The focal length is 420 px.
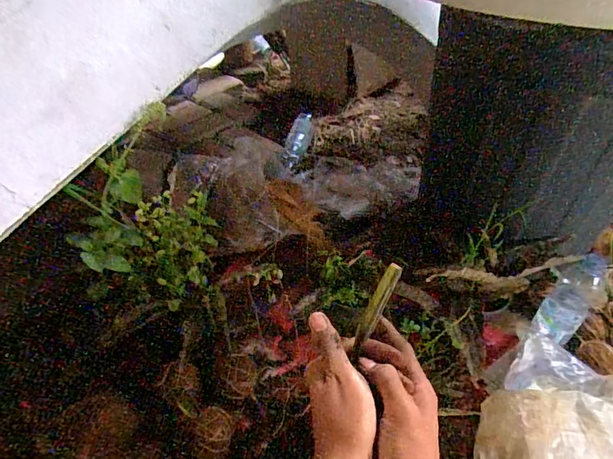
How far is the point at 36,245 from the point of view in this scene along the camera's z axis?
1.932 ft

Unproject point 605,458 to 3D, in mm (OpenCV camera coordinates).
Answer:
(431, 330, 584)

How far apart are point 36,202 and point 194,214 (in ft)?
0.742

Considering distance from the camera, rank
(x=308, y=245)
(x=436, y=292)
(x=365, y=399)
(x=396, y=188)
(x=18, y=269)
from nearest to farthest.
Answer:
(x=365, y=399) → (x=18, y=269) → (x=436, y=292) → (x=308, y=245) → (x=396, y=188)

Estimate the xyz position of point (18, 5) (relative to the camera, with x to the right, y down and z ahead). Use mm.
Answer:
(-378, -295, 560)

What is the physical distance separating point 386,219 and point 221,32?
0.543 meters

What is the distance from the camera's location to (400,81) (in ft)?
4.716

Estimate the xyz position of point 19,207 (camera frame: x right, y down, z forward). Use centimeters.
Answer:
(-38.0, -2.9, 56.6)

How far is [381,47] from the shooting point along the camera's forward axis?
138.9 cm

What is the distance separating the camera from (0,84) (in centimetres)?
54.5

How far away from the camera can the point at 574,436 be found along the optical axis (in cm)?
58.8

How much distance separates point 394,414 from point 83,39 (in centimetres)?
63.8

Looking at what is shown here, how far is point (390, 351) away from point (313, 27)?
1.360m

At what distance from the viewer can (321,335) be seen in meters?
0.323

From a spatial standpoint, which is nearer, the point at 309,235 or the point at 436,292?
the point at 436,292

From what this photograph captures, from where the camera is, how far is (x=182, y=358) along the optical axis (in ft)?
2.199

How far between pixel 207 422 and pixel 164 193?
378mm

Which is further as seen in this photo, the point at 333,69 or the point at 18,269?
the point at 333,69

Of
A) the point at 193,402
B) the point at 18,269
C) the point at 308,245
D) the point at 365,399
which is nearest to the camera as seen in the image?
the point at 365,399

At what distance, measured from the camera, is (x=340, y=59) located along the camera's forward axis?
1.423m

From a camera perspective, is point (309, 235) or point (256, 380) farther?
point (309, 235)

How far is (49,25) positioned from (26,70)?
7.5 centimetres

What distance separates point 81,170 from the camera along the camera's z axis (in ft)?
2.003
